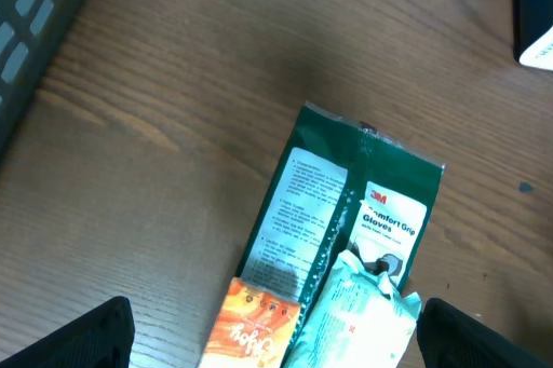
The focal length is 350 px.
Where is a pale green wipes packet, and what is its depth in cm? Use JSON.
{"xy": [347, 354], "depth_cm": 24.5}
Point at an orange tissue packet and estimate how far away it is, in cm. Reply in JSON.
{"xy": [247, 342], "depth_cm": 23.2}
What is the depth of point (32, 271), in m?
0.251
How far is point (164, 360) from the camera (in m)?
0.259
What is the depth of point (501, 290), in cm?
31.4
